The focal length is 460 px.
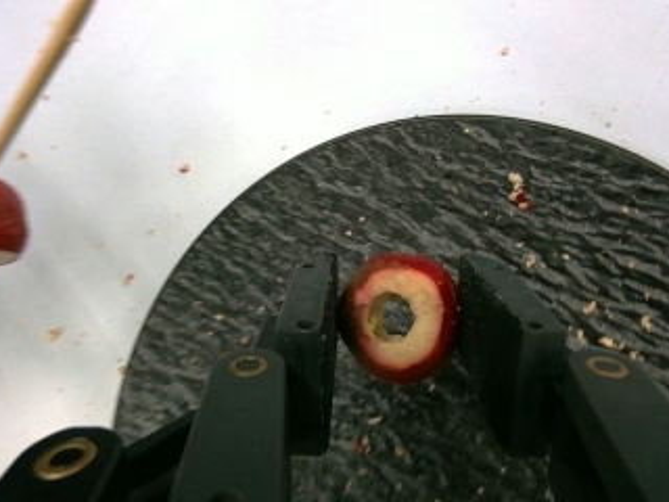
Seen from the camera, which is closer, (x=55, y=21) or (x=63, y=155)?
(x=63, y=155)

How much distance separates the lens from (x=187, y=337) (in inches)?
6.38

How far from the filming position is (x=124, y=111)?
0.230 meters

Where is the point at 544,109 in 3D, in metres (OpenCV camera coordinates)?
(0.078, -0.052, 0.164)

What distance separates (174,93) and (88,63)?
64 mm

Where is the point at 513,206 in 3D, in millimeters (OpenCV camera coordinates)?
(57, -14, 142)

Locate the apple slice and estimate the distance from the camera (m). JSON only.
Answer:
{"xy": [398, 314], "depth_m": 0.105}

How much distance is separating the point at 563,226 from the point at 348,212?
0.070 metres

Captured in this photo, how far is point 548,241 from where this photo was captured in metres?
0.137

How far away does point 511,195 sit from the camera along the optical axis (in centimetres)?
14.2

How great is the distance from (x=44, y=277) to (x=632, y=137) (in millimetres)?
251

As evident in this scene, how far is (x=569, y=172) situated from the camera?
5.35 inches

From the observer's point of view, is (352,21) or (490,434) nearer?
(490,434)

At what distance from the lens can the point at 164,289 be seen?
165mm

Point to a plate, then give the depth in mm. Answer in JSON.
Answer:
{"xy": [651, 275], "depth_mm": 124}

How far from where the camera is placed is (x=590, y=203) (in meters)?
0.133

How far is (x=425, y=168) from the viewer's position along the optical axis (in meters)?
0.152

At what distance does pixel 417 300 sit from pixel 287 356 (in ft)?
0.121
